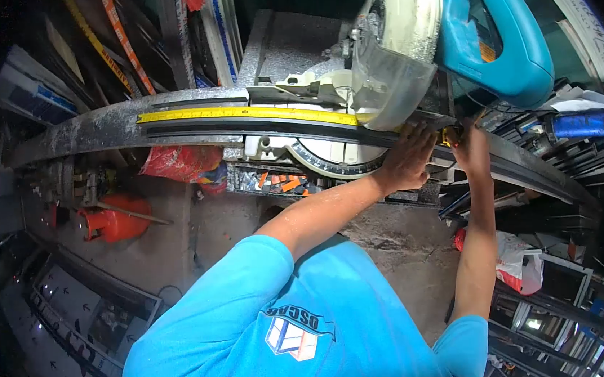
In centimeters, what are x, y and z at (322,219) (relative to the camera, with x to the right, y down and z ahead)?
(3.1, 4.5, 32.4)

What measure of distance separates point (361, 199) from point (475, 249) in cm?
24.0

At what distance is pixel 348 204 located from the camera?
35.7cm

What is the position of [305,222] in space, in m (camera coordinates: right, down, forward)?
(0.005, 0.048, 0.306)

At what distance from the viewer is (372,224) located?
4.538 ft

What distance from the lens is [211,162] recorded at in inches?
39.48

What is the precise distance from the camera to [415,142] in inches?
16.96

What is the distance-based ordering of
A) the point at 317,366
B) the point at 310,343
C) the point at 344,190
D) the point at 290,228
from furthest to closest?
the point at 344,190
the point at 290,228
the point at 310,343
the point at 317,366

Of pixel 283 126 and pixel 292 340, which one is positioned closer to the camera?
pixel 292 340

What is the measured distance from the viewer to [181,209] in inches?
51.80

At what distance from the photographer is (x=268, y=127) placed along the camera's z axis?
1.553ft

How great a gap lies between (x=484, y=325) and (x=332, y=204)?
0.334 meters

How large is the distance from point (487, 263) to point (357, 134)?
381 mm

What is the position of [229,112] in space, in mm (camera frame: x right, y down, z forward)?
(-155, -166, 441)

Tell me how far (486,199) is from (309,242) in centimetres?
33.7

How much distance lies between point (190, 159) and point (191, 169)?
0.047 metres

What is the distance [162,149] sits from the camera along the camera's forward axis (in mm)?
752

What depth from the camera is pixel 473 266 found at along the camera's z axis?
0.290 m

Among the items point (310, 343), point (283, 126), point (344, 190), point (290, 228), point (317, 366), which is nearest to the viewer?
point (317, 366)

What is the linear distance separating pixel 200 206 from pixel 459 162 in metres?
1.416

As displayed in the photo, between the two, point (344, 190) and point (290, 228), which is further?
point (344, 190)

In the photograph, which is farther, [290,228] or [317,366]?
[290,228]

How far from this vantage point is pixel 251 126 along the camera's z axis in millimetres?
472
